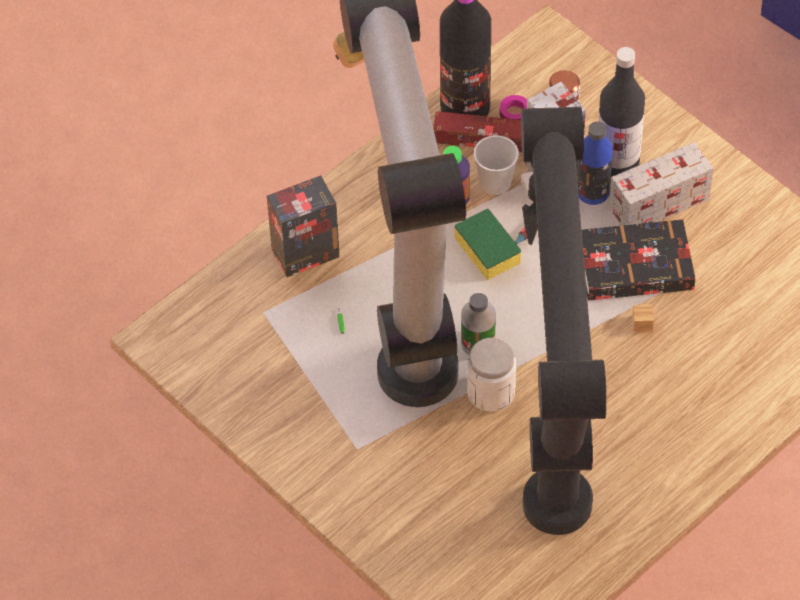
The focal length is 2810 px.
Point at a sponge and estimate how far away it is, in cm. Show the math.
Location: (487, 244)
Edges: (469, 257), (505, 230)
Size in the image = √((505 − 469)² + (257 − 230)²) = 45 px
Actual size ≈ 7.7 cm
Distance from the camera = focal length × actual size ÷ size in the image = 2810 × 7.7 ÷ 45 = 480.8 cm
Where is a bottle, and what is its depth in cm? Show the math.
Location: (623, 113)
Edges: (599, 110), (643, 113)
Size in the image = √((643 − 599)² + (113 − 110)²) = 44 px
Actual size ≈ 7.5 cm
Distance from the camera = focal length × actual size ÷ size in the image = 2810 × 7.5 ÷ 44 = 479.0 cm
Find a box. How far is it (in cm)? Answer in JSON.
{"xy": [474, 129], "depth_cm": 486.0}
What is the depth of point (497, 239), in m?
4.727
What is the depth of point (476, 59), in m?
4.768
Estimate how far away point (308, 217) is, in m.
4.628
